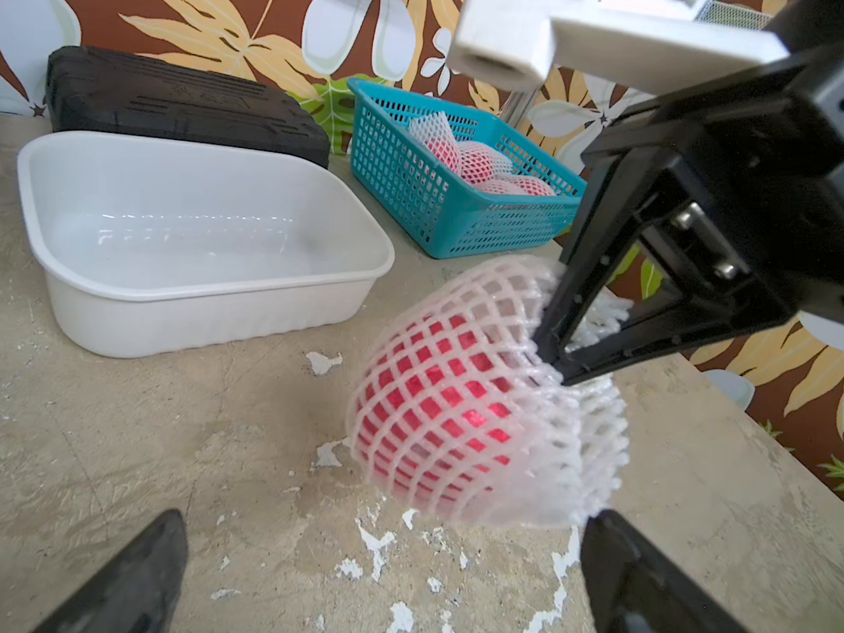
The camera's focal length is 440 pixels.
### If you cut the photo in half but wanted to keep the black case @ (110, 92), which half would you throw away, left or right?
Right.

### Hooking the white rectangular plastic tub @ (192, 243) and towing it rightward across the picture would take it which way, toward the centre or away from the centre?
Toward the centre.

